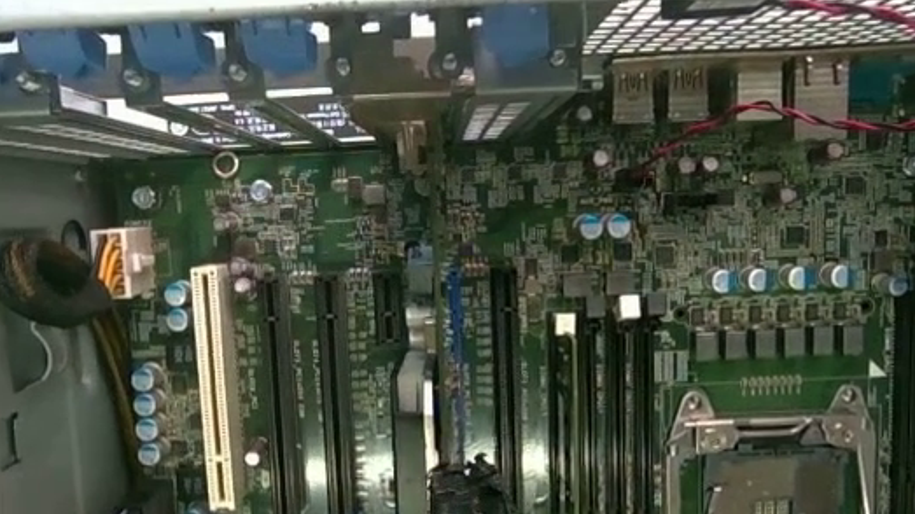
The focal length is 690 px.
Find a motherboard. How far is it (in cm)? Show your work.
Pixel: (655, 343)
Opposite edges: (130, 320), (895, 364)
Span in pixels = sqrt((895 - 130)**2 + (364 - 320)**2) = 766 px
Real span ~ 27.6 cm
Depth = focal length * real span / span in pixels = 690 * 27.6 / 766 = 24.9 cm
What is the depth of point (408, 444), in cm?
18.0
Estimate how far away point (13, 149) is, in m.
0.183
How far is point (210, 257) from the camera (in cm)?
24.4
